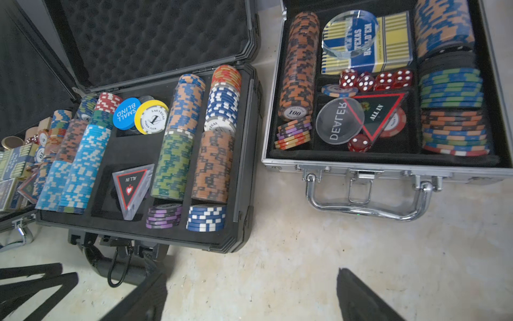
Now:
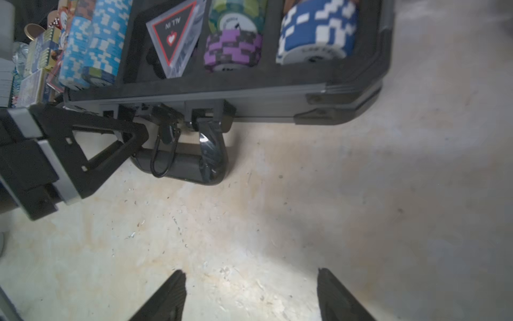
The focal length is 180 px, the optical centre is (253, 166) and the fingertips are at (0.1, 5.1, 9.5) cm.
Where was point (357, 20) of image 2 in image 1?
[225, 212]
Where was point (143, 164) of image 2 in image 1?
[101, 271]
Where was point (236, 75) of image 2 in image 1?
[166, 231]
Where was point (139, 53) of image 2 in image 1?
[105, 190]
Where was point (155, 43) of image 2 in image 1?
[117, 189]
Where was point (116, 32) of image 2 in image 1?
[89, 177]
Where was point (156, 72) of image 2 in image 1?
[117, 206]
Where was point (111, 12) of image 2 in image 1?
[86, 165]
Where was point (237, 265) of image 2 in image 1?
out of view
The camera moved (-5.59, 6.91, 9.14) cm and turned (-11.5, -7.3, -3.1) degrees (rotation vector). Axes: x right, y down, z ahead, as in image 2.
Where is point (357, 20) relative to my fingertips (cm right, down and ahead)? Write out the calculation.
Same point in image 1: (225, 212)
Lens distortion: small, but non-square pixels can throw off triangulation
Depth ≈ 8.5 cm
Right of the camera ≈ 4.9 cm
Down from the camera ≈ -6.4 cm
Offset = (right, down, depth) - fingertips = (4.9, -6.4, 8.5) - (0.1, 5.1, 9.5) = (4.8, -11.5, -1.0) cm
Would the fingertips close on that exact spot? no
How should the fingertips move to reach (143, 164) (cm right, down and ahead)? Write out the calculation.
Same point in image 1: (101, 271)
Lens distortion: small, but non-square pixels can throw off triangulation
Depth ≈ 18.4 cm
Right of the camera = (x - centre x) · depth / focal length = (143 - 253) · 18.4 / 180 = -11.2 cm
Down from the camera = (y - centre y) · depth / focal length = (164 - 166) · 18.4 / 180 = -0.2 cm
Offset = (right, down, depth) - fingertips = (-11.2, -0.2, 18.4) - (0.1, 5.1, 9.5) = (-11.3, -5.3, 8.9) cm
Would the fingertips close on that exact spot? no
